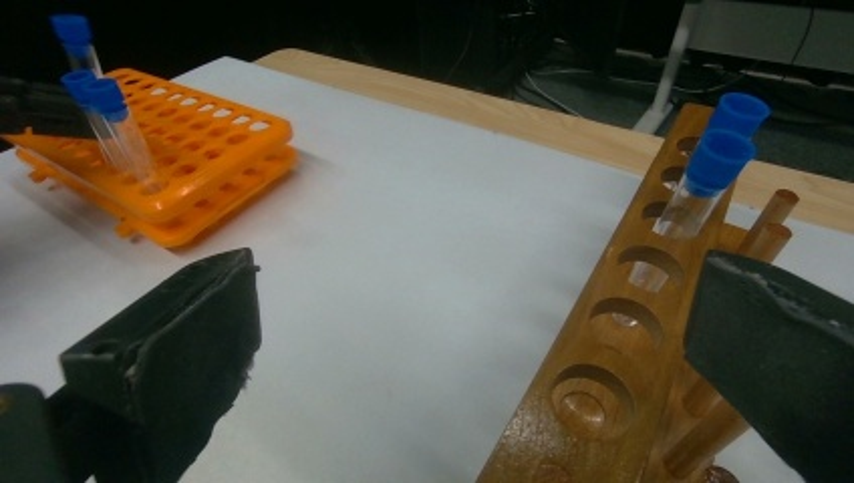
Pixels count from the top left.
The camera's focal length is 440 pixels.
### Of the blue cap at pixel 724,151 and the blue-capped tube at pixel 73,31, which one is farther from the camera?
the blue-capped tube

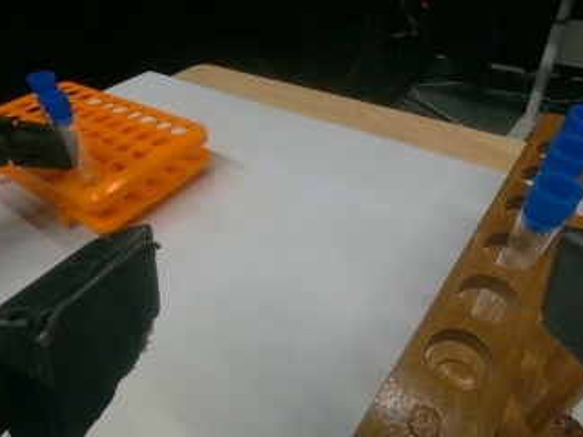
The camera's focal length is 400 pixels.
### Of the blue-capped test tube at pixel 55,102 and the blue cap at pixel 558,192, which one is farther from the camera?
the blue-capped test tube

